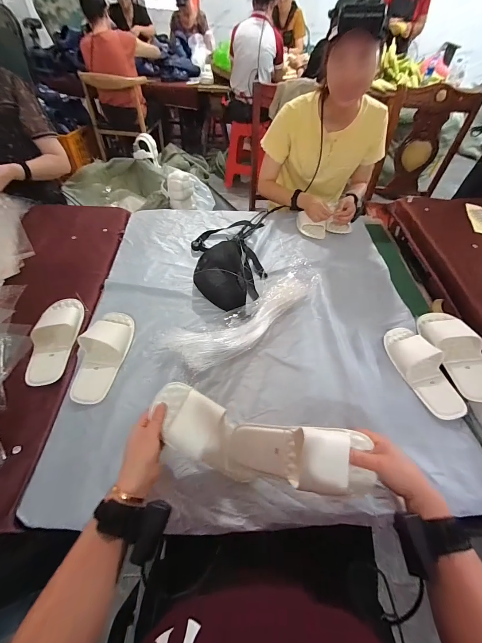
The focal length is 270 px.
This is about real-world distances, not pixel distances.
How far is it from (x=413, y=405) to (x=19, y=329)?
3.066ft

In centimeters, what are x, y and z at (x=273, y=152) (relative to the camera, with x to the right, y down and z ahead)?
(12.2, -63.4, 102.8)

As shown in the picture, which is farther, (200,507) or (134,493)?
(200,507)

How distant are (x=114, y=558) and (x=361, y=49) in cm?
117.3

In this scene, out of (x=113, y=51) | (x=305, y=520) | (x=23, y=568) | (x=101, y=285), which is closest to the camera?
(x=305, y=520)

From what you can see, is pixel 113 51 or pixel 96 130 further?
pixel 96 130

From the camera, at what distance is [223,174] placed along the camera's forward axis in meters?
2.598

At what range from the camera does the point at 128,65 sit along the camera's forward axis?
1960 millimetres

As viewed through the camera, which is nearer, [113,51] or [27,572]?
[27,572]

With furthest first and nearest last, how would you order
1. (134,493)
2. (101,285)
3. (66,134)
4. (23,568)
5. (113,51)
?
1. (66,134)
2. (113,51)
3. (101,285)
4. (23,568)
5. (134,493)

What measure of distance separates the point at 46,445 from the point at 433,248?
3.577 feet

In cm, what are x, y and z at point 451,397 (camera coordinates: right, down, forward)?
(46.6, 16.8, 60.4)

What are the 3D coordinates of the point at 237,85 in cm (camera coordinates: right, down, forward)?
(-2.4, -173.2, 200.8)

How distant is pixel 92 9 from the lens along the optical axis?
68.34 inches

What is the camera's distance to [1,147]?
1023 millimetres

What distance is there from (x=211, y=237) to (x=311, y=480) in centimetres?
77.3

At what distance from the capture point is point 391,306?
2.517 feet

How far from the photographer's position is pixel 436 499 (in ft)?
1.288

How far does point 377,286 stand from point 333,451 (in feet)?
1.861

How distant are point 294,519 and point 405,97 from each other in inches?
71.60

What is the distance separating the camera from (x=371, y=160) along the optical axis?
1040 millimetres

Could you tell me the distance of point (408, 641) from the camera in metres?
0.495

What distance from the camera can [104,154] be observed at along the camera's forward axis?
7.512 feet
